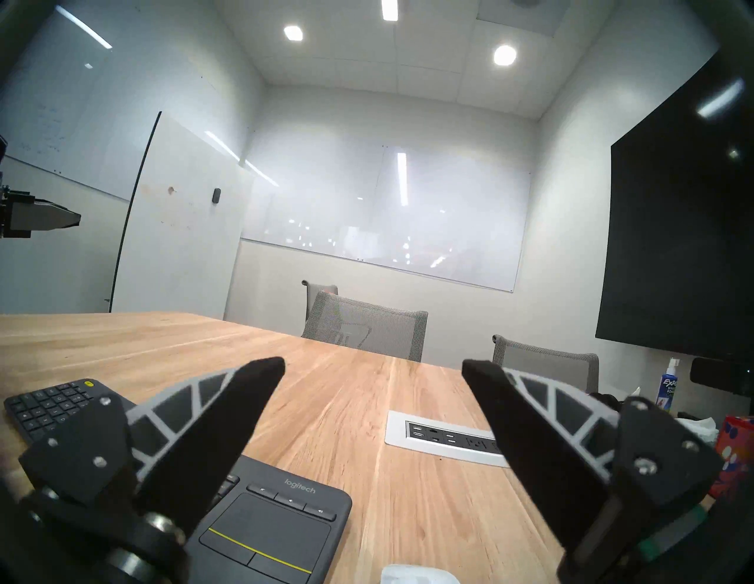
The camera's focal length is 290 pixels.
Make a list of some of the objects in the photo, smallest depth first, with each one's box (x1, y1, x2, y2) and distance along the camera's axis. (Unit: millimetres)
white power outlet panel: [385, 410, 510, 468], 406 mm
gray mesh chair: [492, 335, 599, 393], 1004 mm
gray mesh chair: [302, 291, 428, 362], 1110 mm
gray mesh chair: [302, 280, 338, 320], 1813 mm
wall-mounted whiteboard: [242, 125, 530, 291], 2743 mm

